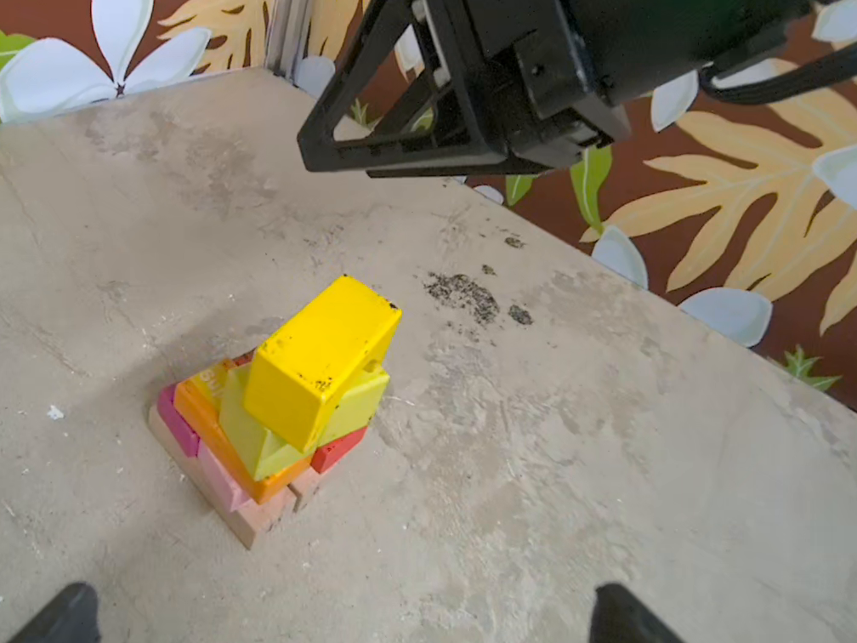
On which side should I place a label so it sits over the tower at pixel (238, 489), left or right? Left
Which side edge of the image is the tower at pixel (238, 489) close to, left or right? Left
